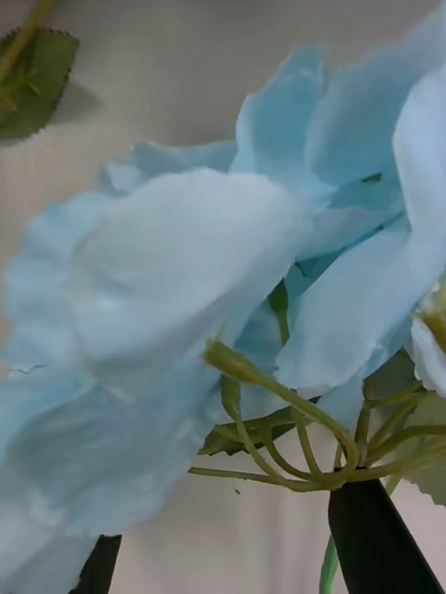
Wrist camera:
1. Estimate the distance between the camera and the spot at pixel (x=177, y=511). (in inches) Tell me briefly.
The spot at pixel (x=177, y=511) sits about 5.3 in away.
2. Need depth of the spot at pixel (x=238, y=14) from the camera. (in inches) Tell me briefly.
The spot at pixel (x=238, y=14) sits about 4.8 in away.
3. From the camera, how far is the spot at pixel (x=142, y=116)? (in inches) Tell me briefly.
Roughly 5.0 in.
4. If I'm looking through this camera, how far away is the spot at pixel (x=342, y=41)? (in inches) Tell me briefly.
Approximately 4.6 in.
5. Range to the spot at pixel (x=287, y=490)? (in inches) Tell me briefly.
About 5.1 in from the camera.
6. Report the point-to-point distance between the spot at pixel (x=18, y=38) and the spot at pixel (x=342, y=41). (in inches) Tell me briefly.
I get 4.3 in.
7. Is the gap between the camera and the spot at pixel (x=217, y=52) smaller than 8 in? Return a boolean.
true
